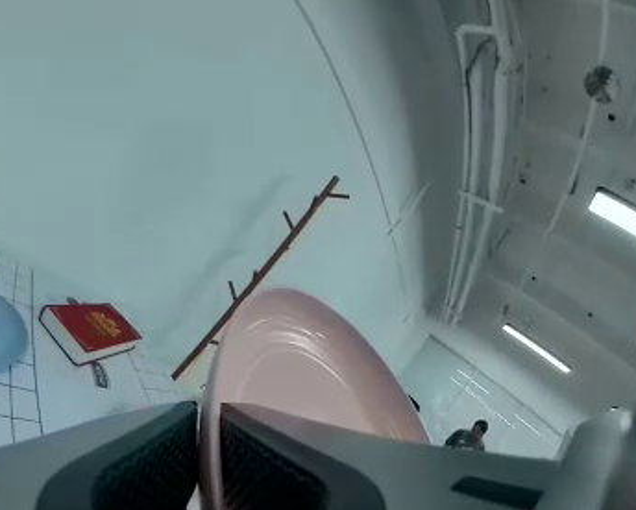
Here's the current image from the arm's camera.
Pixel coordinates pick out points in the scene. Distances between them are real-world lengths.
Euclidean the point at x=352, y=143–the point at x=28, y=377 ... 64.7 inches.
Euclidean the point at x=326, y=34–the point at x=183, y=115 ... 30.4 inches.
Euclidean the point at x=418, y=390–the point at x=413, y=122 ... 188.7 inches.
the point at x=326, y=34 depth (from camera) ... 42.8 inches.
